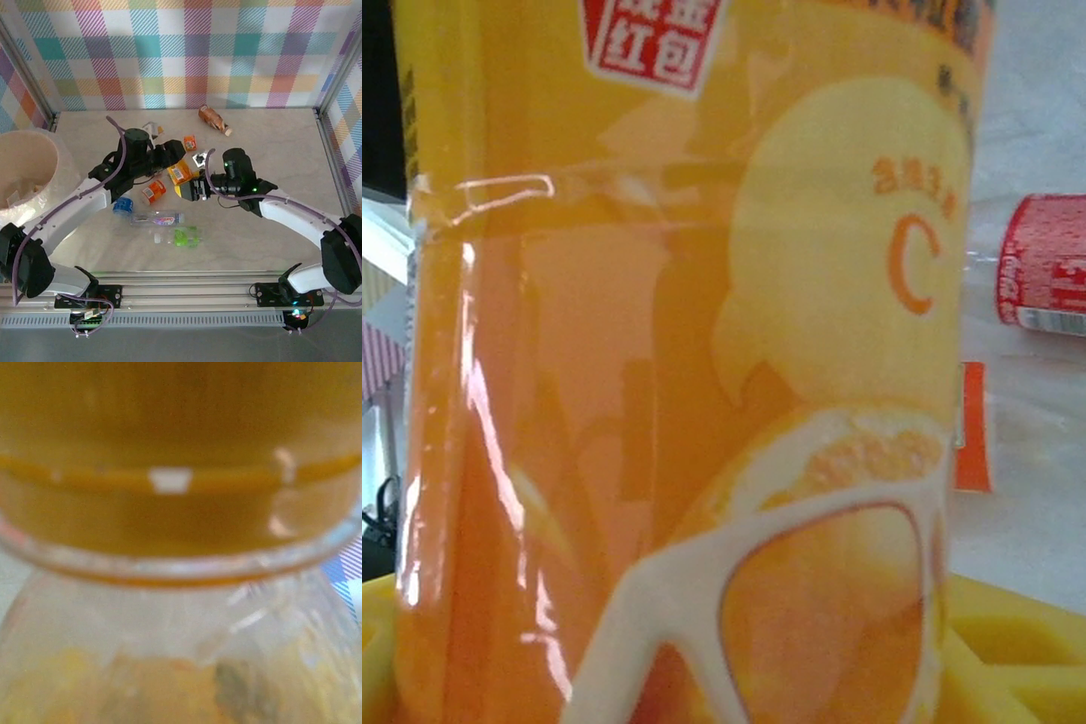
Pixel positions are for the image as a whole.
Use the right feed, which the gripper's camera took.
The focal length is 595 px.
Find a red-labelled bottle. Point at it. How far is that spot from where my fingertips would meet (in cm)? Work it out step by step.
Where the fingertips would meet: at (658, 588), depth: about 9.3 cm
Red-labelled bottle: at (1064, 265), depth: about 24.1 cm
Forward = object depth - fingertip depth = 24.1 - 9.3 = 14.8 cm
Right of the fingertips: about 16.9 cm
Down from the fingertips: about -7.6 cm
Distance = sqrt(forward^2 + right^2 + down^2) = sqrt(14.8^2 + 16.9^2 + (-7.6)^2) = 23.7 cm
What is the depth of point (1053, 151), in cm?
34.1
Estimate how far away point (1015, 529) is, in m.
0.248
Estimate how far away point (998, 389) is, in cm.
28.1
